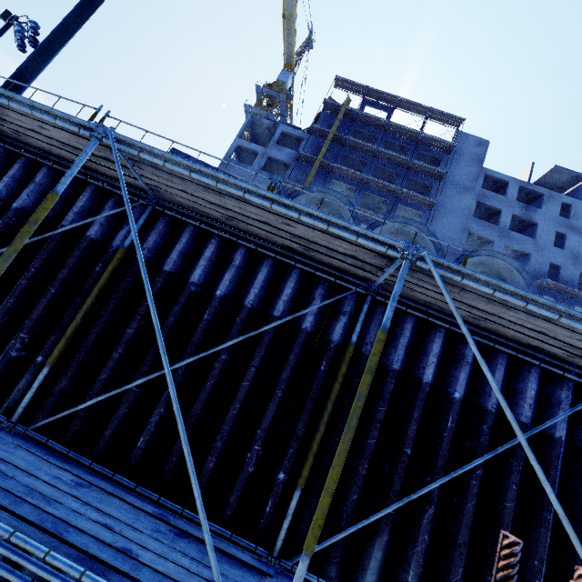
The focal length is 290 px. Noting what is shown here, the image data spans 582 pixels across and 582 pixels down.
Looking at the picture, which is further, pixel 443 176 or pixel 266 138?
pixel 266 138

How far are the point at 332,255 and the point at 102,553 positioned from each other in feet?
13.5

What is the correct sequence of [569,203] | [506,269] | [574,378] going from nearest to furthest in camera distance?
[574,378] → [506,269] → [569,203]

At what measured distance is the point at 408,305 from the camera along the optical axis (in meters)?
4.77

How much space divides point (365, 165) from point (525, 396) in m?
35.7

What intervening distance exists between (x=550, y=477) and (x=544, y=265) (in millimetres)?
35741

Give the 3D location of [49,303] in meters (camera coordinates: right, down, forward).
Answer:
(-3.88, 0.20, 4.67)

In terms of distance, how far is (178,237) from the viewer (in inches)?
199

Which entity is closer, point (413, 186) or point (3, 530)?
point (3, 530)

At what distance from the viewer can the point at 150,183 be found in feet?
15.0

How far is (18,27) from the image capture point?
1809 cm

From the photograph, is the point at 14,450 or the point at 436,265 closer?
the point at 436,265

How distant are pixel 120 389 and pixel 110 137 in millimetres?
3376

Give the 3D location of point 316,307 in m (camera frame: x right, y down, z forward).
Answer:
(0.40, 0.27, 4.63)

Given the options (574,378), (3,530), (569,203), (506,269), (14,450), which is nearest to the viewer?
(3,530)

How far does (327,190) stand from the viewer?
5.93m

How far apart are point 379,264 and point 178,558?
13.4 ft

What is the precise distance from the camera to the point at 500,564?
55cm

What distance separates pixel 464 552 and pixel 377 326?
3128mm

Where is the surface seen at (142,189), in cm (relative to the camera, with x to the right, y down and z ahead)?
(-276, -188, 541)

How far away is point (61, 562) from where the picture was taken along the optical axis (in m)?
2.40

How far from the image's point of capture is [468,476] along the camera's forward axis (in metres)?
4.10

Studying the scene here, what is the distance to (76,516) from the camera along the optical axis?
3021 millimetres
